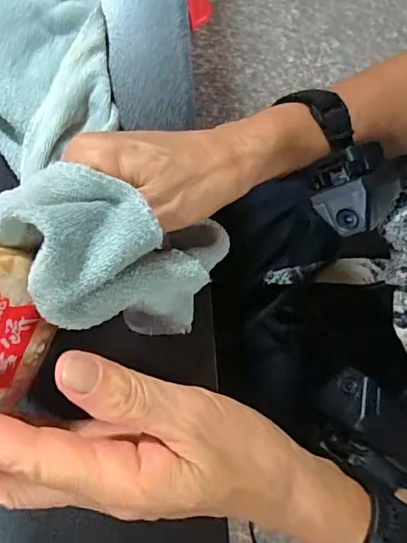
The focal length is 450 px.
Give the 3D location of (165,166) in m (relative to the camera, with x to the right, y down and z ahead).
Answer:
(-0.018, -0.049, 0.202)

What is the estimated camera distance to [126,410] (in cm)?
19.0

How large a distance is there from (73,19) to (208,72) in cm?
85.8

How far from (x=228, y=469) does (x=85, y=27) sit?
0.26m

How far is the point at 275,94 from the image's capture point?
108.1 cm

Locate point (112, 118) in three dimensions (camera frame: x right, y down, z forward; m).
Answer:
(-0.055, -0.092, 0.256)

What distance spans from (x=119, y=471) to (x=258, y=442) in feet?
0.20

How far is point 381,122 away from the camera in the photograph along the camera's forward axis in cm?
28.6

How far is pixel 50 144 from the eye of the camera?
0.24 meters

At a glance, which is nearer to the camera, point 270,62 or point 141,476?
point 141,476

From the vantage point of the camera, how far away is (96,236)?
7.63 inches

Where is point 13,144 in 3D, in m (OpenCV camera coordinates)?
(-0.115, -0.076, 0.256)

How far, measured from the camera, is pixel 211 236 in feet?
0.84

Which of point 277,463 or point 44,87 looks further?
point 44,87

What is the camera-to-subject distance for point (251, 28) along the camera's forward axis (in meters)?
1.09

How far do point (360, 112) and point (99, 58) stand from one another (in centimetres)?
16.9

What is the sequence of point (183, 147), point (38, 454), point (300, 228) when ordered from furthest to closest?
1. point (300, 228)
2. point (183, 147)
3. point (38, 454)

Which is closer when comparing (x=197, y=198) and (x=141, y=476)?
(x=141, y=476)

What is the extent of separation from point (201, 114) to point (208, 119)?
2.1 cm

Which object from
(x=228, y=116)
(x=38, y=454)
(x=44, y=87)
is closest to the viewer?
(x=38, y=454)

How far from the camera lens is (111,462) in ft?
0.62

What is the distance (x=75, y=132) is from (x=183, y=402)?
16.1cm

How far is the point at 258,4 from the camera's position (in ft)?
3.59
